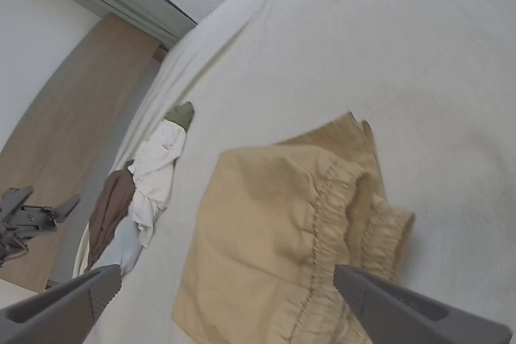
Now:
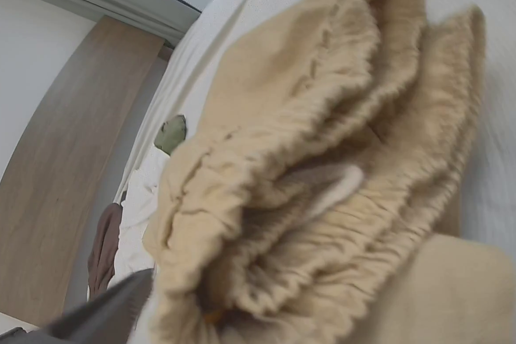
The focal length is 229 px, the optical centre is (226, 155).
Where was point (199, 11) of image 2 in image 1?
[195, 22]
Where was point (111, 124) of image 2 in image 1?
[108, 110]
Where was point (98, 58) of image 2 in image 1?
[100, 50]
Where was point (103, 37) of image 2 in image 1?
[106, 33]
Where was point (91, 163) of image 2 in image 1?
[88, 142]
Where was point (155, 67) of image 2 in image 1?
[150, 66]
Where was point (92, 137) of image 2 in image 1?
[90, 119]
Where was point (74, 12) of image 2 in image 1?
[81, 5]
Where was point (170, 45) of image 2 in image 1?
[165, 48]
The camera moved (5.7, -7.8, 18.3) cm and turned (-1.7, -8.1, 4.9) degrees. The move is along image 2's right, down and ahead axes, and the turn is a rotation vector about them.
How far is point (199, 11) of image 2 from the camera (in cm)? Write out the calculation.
Match in image 1: (195, 22)
Lens distortion: too large to triangulate
Estimated depth: about 108.8 cm
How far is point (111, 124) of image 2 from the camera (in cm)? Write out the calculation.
Match in image 1: (108, 110)
Lens distortion: too large to triangulate
Estimated depth: about 96.3 cm
